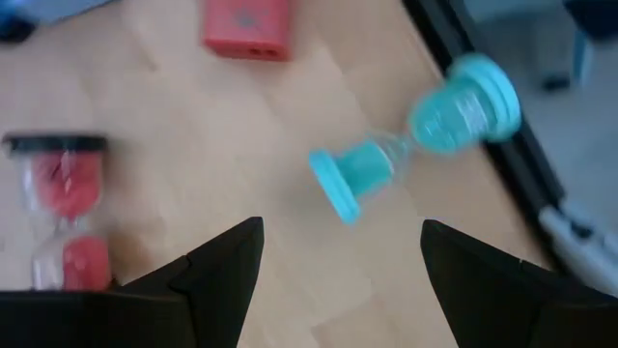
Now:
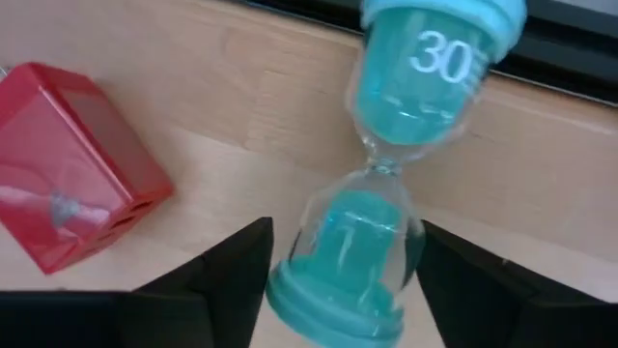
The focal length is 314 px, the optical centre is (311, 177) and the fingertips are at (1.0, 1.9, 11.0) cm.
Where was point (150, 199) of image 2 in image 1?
[279, 53]
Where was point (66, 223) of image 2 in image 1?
[236, 27]
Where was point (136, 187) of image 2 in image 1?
[282, 41]
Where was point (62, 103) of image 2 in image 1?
out of view
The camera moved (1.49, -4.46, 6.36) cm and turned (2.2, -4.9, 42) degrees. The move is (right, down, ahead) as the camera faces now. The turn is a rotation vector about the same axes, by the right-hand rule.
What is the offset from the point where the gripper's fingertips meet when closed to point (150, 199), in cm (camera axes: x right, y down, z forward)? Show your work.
Same point in image 1: (279, 53)
Lens distortion: small
With the camera's turn undone = (279, 53) rotated by (-2.2, 4.9, -42) degrees = (235, 110)
Disparity in y = 110 - 199 = -89 px
Pixels from centre = 110 - 177 = -67 px
Depth = (focal length * move down - pixels from centre * move ahead) / disparity = (314 * (-4.46) - (-67) * 6.36) / (-89) = (-1400.44 - (-426.12)) / (-89) = -974.32 / (-89) = 10.9 cm
Right of the camera = (x - centre x) * depth / focal length = (150 - 311) * 10.9 / 314 = -5.6 cm
Down from the camera = (y - centre y) * depth / focal length = (199 - 177) * 10.9 / 314 = 0.8 cm
From the fingertips = (right, down, depth) - fingertips = (-5.6, 0.8, 10.9) - (1.0, 1.9, 11.0) = (-6.6, -1.1, -0.1) cm
Between the fingers? no
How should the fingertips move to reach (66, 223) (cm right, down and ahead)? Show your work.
Same point in image 1: (236, 27)
Lens distortion: small
With the camera's turn undone = (236, 27) rotated by (-2.2, 4.9, -42) degrees = (189, 120)
Disparity in x = 189 - 66 = 123 px
Pixels from centre = 189 - 311 = -122 px
Depth = (focal length * move right - pixels from centre * move ahead) / disparity = (314 * 1.49 - (-122) * 6.36) / 123 = (467.86 - (-775.92)) / 123 = 1243.78 / 123 = 10.1 cm
Right of the camera = (x - centre x) * depth / focal length = (66 - 311) * 10.1 / 314 = -7.9 cm
Down from the camera = (y - centre y) * depth / focal length = (223 - 177) * 10.1 / 314 = 1.5 cm
From the fingertips = (right, down, depth) - fingertips = (-7.9, 1.5, 10.1) - (1.0, 1.9, 11.0) = (-8.9, -0.4, -0.9) cm
Between the fingers? no
